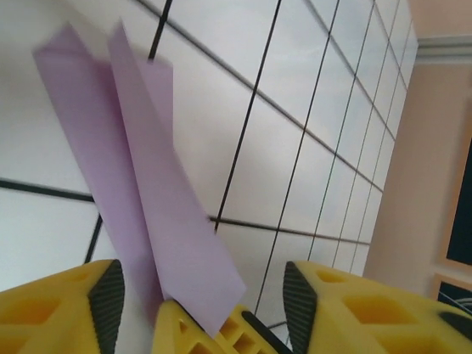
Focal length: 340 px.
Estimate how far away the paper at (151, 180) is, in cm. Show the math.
True size ≈ 14.0 cm
Edges: (101, 62), (216, 332)
Apparent size = √((216 - 101)² + (332 - 62)²) = 293 px
Distance from the camera = focal length · true size / apparent size = 340 · 14.0 / 293 = 16.2 cm
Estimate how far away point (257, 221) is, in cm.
28.7
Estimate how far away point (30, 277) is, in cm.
14.6
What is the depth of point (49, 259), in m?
0.15
